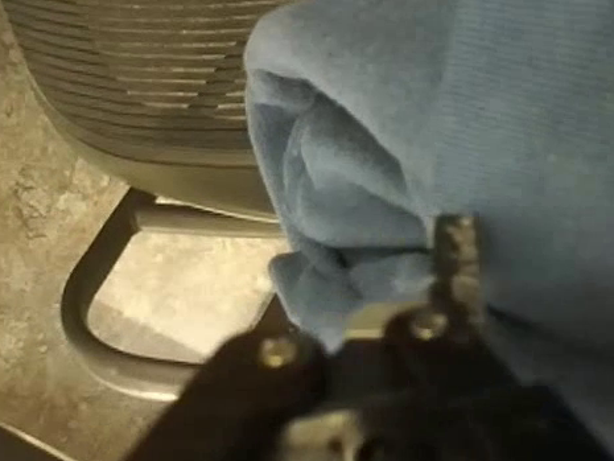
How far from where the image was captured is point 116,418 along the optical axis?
185.6cm

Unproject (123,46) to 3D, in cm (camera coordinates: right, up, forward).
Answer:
(-15.1, 15.4, 82.9)

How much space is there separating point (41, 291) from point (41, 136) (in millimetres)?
316

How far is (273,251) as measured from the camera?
1499 millimetres

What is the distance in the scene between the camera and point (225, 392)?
4.49 inches

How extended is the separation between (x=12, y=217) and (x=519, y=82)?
5.150 ft

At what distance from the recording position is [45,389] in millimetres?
1859

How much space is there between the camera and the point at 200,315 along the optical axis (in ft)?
5.414

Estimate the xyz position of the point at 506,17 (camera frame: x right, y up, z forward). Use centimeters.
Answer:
(3.2, 3.4, 14.9)

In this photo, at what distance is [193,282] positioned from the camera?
1615mm

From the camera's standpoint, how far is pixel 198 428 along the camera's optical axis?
4.27 inches

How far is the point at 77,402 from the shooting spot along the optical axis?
186.0cm

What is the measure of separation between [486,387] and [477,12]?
0.231 ft

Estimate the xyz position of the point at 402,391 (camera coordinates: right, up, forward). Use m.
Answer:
(0.011, -0.019, 0.114)

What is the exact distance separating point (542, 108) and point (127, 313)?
1.600 metres

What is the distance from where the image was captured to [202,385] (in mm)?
115

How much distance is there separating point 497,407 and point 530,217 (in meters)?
0.057
